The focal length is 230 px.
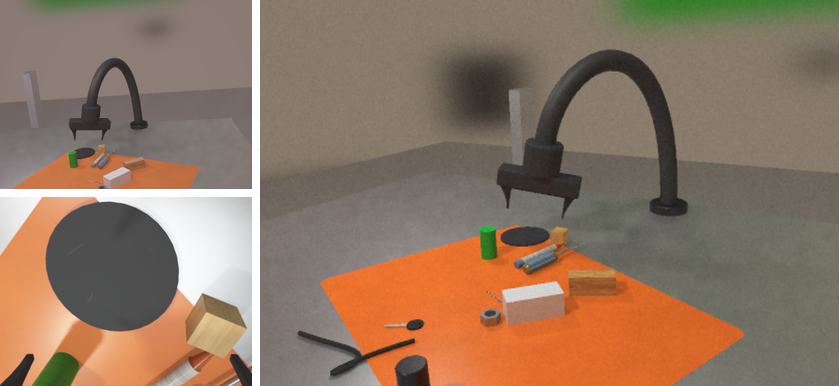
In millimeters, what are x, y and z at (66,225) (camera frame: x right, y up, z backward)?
(-42, 47, -160)

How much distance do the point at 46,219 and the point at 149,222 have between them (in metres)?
0.08

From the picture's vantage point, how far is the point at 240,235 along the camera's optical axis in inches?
5.68

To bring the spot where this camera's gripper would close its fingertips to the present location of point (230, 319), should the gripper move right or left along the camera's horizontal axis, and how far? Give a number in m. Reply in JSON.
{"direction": "right", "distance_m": 0.064}

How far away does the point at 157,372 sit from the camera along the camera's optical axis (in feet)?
0.69

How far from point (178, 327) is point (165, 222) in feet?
0.27

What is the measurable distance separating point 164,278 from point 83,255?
0.06 metres

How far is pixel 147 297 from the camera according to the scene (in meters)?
0.17

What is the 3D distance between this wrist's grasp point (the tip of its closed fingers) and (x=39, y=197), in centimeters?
12.6

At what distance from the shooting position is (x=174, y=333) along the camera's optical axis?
7.34 inches

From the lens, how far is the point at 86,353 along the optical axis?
8.51 inches

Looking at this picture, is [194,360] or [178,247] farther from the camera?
[194,360]

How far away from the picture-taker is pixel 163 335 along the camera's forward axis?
19.0 centimetres

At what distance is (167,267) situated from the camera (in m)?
0.16

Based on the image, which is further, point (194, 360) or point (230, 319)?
point (194, 360)

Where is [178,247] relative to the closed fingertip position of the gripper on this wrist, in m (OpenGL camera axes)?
(0.033, 0.067, -0.030)

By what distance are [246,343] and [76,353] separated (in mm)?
150

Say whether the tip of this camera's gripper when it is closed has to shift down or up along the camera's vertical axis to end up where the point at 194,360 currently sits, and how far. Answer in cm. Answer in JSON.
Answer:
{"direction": "down", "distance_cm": 1.9}

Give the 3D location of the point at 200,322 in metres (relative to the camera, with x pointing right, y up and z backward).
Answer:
(0.048, -0.020, -0.146)

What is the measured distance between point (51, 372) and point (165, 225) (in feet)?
0.51

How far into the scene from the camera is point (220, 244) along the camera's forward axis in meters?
0.15

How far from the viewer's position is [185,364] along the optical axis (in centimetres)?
18.5

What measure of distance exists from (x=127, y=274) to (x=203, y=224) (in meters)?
0.06

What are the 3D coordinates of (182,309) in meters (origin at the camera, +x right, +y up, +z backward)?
(0.043, -0.014, -0.175)
